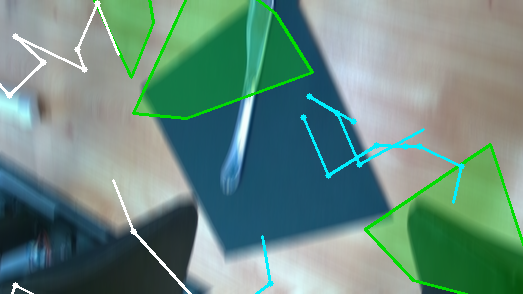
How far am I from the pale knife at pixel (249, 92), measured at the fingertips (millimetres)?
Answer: roughly 186 millimeters
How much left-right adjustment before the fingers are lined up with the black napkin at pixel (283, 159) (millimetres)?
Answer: left by 15 millimeters
